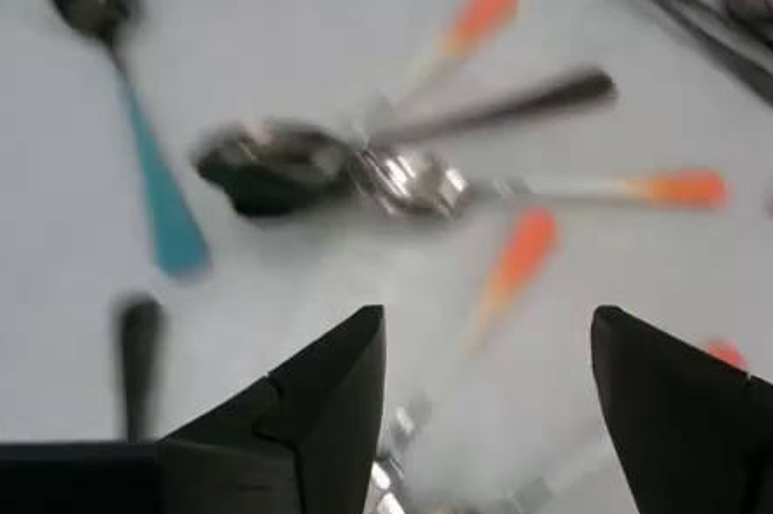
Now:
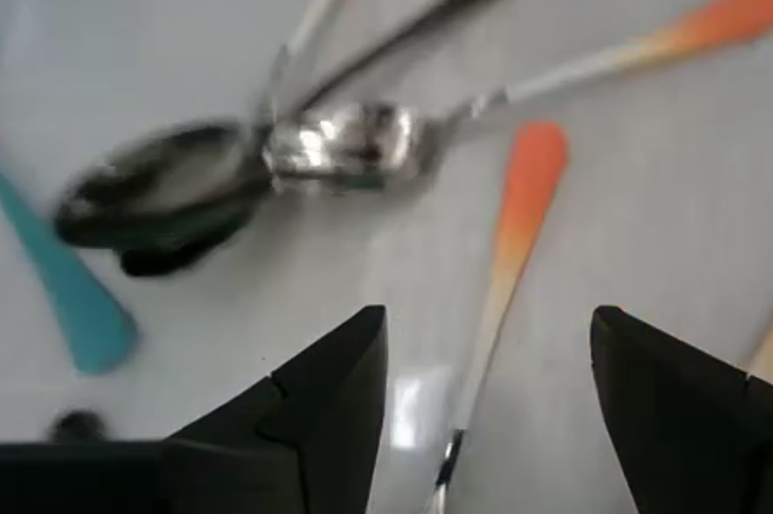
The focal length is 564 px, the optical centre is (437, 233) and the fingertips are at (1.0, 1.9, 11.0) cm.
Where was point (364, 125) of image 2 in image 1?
[422, 169]
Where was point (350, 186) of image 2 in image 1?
[404, 209]
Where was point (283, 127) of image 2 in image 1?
[372, 151]
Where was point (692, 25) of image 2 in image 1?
[662, 182]
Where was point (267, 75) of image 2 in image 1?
[362, 109]
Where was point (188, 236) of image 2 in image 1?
[275, 199]
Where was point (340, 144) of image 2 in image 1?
[407, 179]
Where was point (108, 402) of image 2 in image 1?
[176, 305]
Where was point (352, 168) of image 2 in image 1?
[410, 198]
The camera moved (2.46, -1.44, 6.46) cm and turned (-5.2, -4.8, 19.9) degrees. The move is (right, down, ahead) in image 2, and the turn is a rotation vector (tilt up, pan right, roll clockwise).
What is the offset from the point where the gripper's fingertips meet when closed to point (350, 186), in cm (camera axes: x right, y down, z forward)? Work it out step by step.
Same point in image 1: (404, 209)
Lens distortion: small
Without the rotation = (404, 209) rotated by (5.2, 4.8, -19.9) degrees = (435, 163)
Disparity in x = 435 - 350 = 85 px
Pixels from centre = 435 - 437 = -2 px
Depth = (focal length * move right - pixels from centre * move ahead) / disparity = (564 * 2.46 - (-2) * 6.46) / 85 = (1387.44 - (-12.92)) / 85 = 1400.36 / 85 = 16.5 cm
Right of the camera = (x - centre x) * depth / focal length = (350 - 437) * 16.5 / 564 = -2.5 cm
Down from the camera = (y - centre y) * depth / focal length = (186 - 233) * 16.5 / 564 = -1.4 cm
Offset = (right, down, depth) - fingertips = (-2.5, -1.4, 16.5) - (1.0, 1.9, 11.0) = (-3.5, -3.3, 5.5) cm
Between the fingers? no
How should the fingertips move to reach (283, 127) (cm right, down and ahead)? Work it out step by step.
Same point in image 1: (372, 151)
Lens distortion: small
Without the rotation = (372, 151) rotated by (5.2, 4.8, -19.9) degrees = (385, 119)
Disparity in x = 385 - 283 = 102 px
Pixels from centre = 385 - 437 = -52 px
Depth = (focal length * move right - pixels from centre * move ahead) / disparity = (564 * 2.46 - (-52) * 6.46) / 102 = (1387.44 - (-335.92)) / 102 = 1723.36 / 102 = 16.9 cm
Right of the camera = (x - centre x) * depth / focal length = (283 - 437) * 16.9 / 564 = -4.6 cm
Down from the camera = (y - centre y) * depth / focal length = (127 - 233) * 16.9 / 564 = -3.2 cm
Offset = (right, down, depth) - fingertips = (-4.6, -3.2, 16.9) - (1.0, 1.9, 11.0) = (-5.6, -5.1, 5.9) cm
Between the fingers? no
